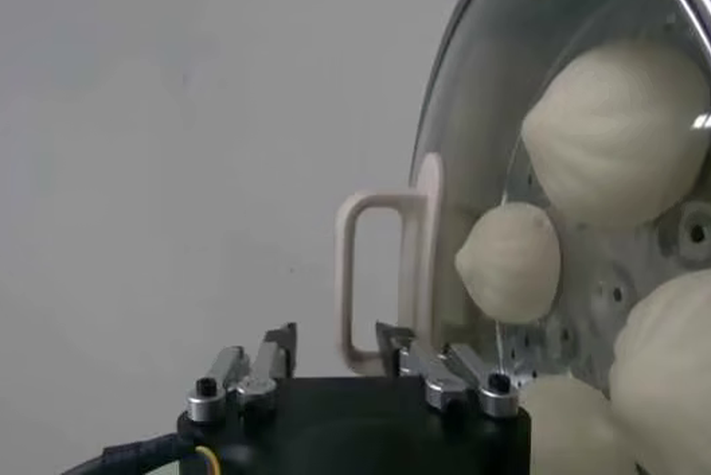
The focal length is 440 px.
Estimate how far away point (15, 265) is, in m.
0.537
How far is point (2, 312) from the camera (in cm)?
54.6
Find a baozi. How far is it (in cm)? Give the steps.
Position in the image: (614, 116)
Edge pixels: (572, 60), (672, 205)
Span in the image = sqrt((672 - 572)^2 + (205 - 60)^2) = 176 px
Actual span ≈ 7.3 cm
Distance from the camera = focal length * actual span / span in the image = 440 * 7.3 / 176 = 18.2 cm
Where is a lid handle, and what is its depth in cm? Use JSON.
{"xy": [363, 279], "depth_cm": 55.1}
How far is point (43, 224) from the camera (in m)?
0.531
